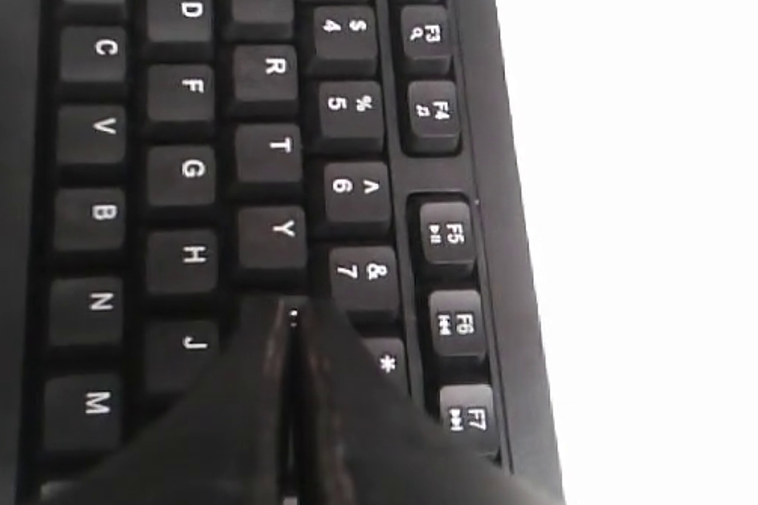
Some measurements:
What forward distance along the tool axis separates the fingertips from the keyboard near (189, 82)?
Still 62 millimeters.
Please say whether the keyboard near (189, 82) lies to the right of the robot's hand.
No
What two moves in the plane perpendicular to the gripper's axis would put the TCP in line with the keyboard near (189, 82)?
It's 22 millimeters left and 37 millimeters up in the gripper's frame.
